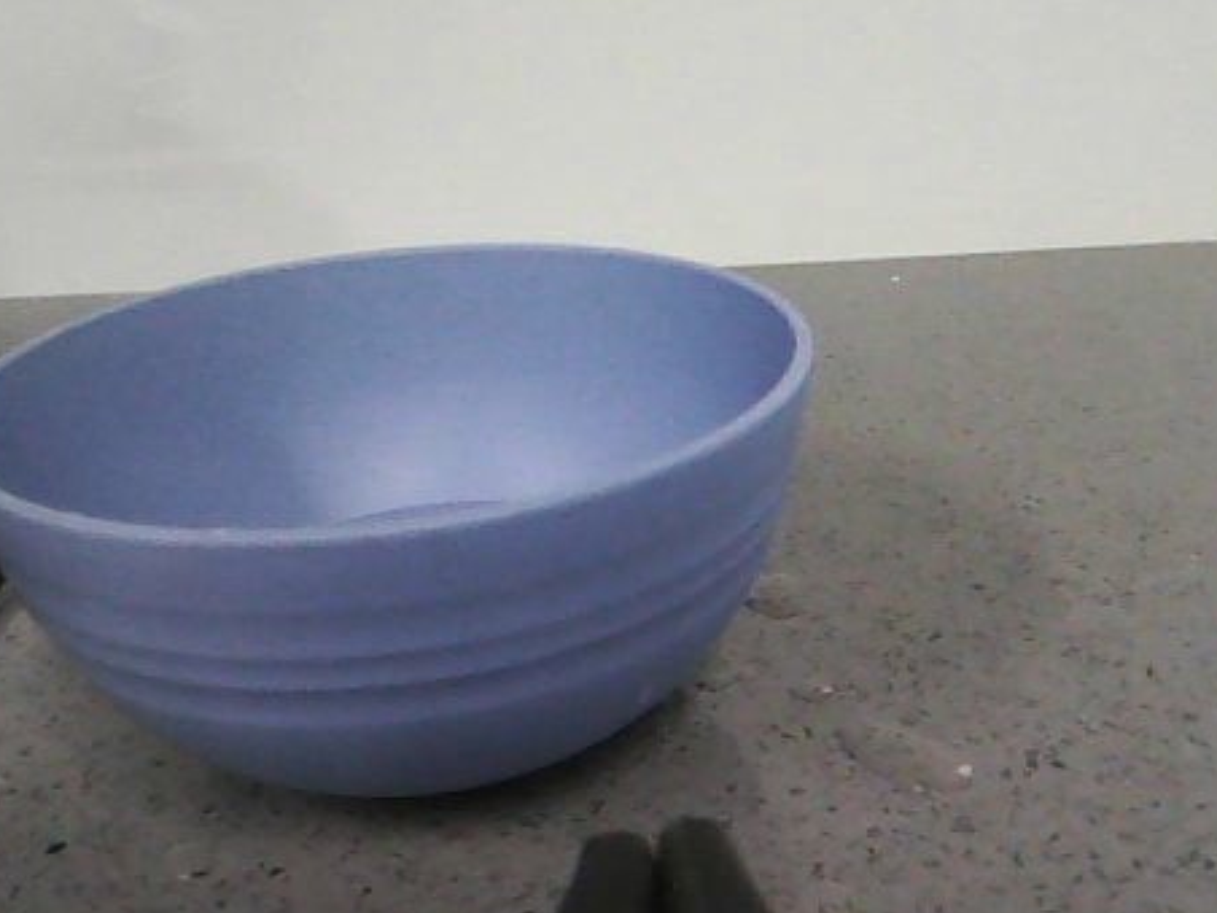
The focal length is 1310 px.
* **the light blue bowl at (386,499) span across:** 118 mm
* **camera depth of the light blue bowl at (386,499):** 312 mm
